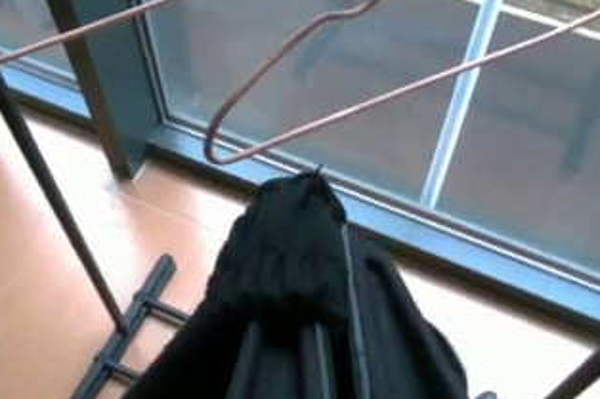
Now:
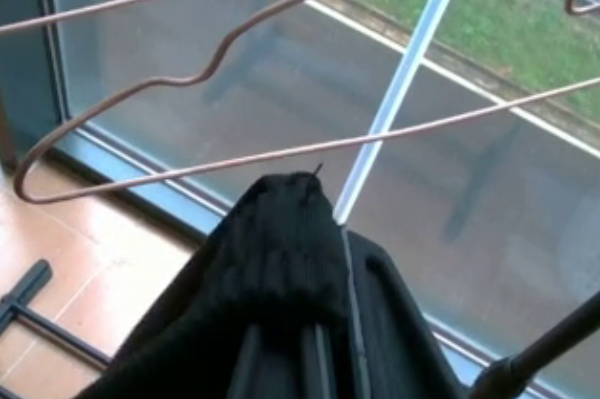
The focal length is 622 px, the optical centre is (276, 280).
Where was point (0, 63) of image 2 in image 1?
[102, 72]
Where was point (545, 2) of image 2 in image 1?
out of view
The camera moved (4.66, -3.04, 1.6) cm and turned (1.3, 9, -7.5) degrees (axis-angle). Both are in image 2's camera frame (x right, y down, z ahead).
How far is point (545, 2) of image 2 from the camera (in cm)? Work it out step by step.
Same point in image 1: out of view, so can't triangulate
Estimated depth ≈ 81.2 cm
